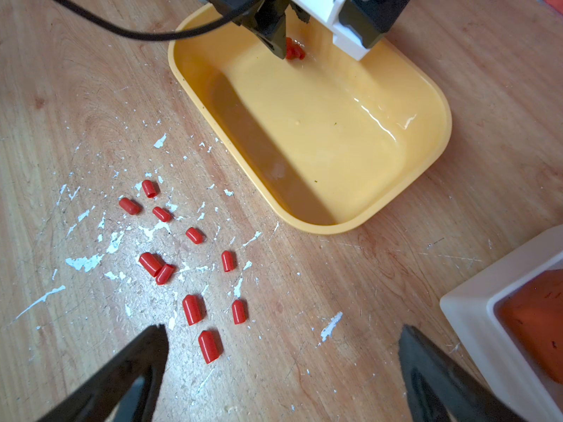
### Quick one: depth of point (377, 280)?
approx. 217mm

### Give me the depth of point (106, 118).
approx. 290mm

### Tell me how far into the scene point (404, 362) sits, measured from the camera.
approx. 92mm

### How much farther away does point (188, 178) sit than point (466, 318)?
approx. 90mm

### Which is closer: point (17, 407), point (53, 80)?
point (17, 407)

